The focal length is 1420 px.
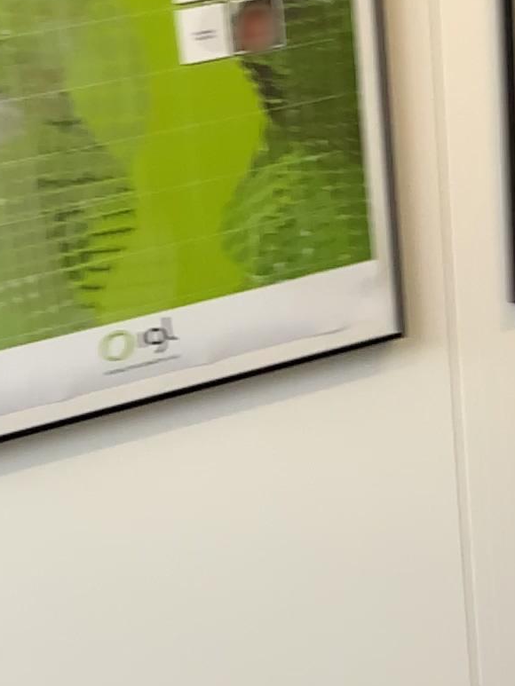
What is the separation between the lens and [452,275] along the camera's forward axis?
2.44m

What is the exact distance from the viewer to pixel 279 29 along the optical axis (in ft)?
7.10

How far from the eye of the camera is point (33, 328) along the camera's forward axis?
2104 millimetres

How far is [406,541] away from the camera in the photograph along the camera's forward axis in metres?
2.54

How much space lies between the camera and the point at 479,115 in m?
2.38

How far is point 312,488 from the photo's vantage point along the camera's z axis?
2.42m
